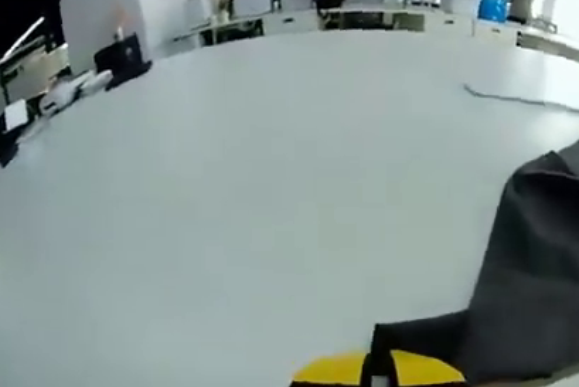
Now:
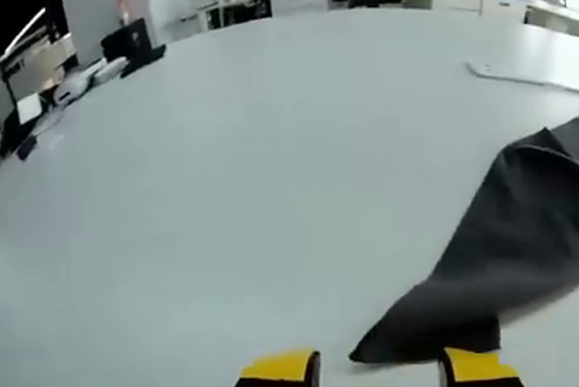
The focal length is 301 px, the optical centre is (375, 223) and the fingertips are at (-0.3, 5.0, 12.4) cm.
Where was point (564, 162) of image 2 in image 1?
out of view
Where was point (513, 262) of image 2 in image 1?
[544, 297]
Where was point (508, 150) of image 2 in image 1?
[520, 175]
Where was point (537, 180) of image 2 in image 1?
[554, 207]
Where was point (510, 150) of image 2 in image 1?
[521, 175]
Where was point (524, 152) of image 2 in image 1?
[537, 177]
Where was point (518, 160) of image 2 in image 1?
[531, 185]
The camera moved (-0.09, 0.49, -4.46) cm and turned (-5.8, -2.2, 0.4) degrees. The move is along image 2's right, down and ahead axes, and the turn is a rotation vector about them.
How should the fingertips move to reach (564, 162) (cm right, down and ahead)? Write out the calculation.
In image 1: out of view, so can't triangulate
Estimated depth ≈ 24.0 cm
Right of the camera ≈ 17.9 cm
Down from the camera ≈ -5.8 cm
From the fingertips = (right, down, depth) - fingertips = (17.9, -5.8, 24.0) - (-0.3, 5.0, 12.4) = (18.2, -10.8, 11.6) cm
If I closed now, would that point be between the fingertips? no
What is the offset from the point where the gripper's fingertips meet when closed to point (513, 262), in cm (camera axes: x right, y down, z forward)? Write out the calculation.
In image 1: (544, 297)
Lens distortion: too large to triangulate
Estimated depth ≈ 18.6 cm
Right of the camera ≈ 9.2 cm
Down from the camera ≈ 2.6 cm
From the fingertips = (right, down, depth) - fingertips = (9.2, 2.6, 18.6) - (-0.3, 5.0, 12.4) = (9.5, -2.4, 6.2) cm
If I closed now, would that point be between the fingertips? no
